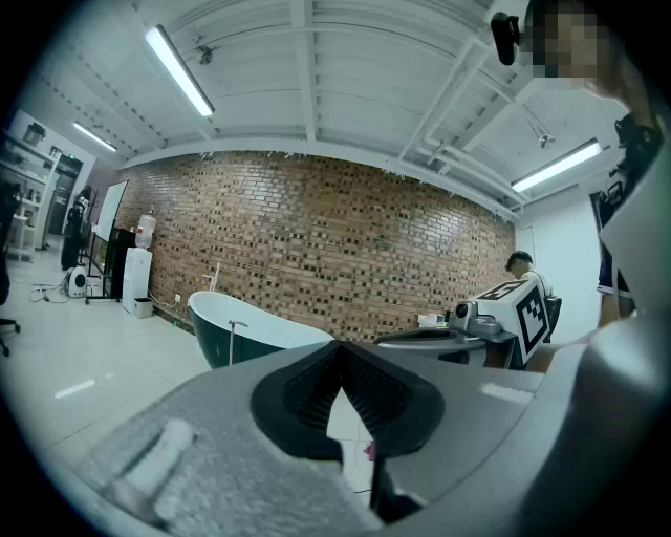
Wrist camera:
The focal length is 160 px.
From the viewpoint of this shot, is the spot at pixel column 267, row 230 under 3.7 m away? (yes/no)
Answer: yes
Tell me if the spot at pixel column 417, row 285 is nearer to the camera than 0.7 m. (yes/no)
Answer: no
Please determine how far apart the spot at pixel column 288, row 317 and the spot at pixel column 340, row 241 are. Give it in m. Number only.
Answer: 0.9
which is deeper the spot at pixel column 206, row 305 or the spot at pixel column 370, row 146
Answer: spot at pixel column 370, row 146
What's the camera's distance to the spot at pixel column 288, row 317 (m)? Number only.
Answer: 1.5
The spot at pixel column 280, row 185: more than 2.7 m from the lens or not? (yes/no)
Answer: no
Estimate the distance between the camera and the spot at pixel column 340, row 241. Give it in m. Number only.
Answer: 1.6
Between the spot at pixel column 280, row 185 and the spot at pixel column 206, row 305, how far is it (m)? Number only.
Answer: 1.5
